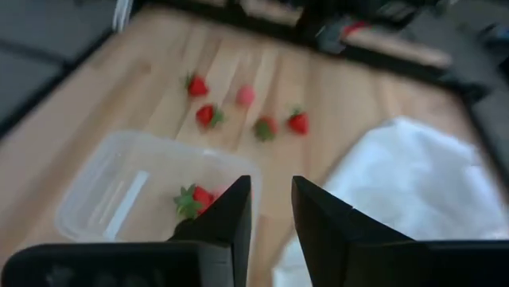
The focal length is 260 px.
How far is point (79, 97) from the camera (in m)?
0.377
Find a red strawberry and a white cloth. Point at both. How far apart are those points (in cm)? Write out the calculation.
Red strawberry: pixel (297, 122), depth ~ 40.9 cm
White cloth: pixel (409, 176), depth ~ 39.3 cm
Difference across the image ~ 18.8 cm
Depth difference = 40.9 - 39.3 = 1.6 cm
Total distance = sqrt(difference across the image**2 + depth difference**2) = sqrt(18.8**2 + 1.6**2) = 18.9 cm
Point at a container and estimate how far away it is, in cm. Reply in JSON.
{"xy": [117, 208], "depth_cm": 28.5}
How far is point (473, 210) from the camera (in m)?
0.315
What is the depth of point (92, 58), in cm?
43.5
